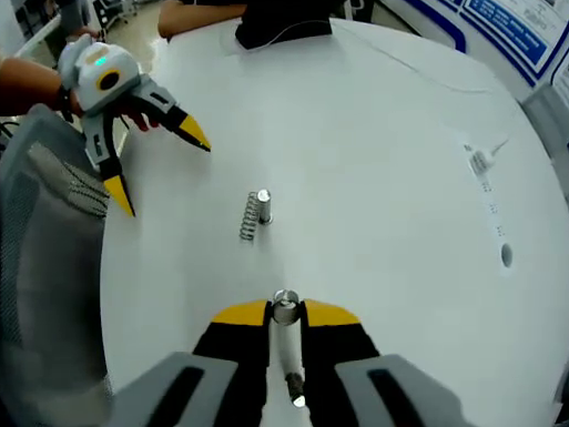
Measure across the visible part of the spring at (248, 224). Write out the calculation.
True size ≈ 5.0 cm
Edge pixels: (245, 240), (256, 197)
Size in the image = √((256 − 245)² + (240 − 197)²) = 44 px
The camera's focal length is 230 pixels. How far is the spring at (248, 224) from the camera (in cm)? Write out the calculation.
Distance from the camera = focal length × true size ÷ size in the image = 230 × 5.0 ÷ 44 = 26.1 cm
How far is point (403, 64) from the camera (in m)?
0.44
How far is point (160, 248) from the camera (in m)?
0.23
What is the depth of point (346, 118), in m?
0.34
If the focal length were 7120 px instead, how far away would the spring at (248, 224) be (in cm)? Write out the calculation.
Distance from the camera = focal length × true size ÷ size in the image = 7120 × 5.0 ÷ 44 = 809.1 cm
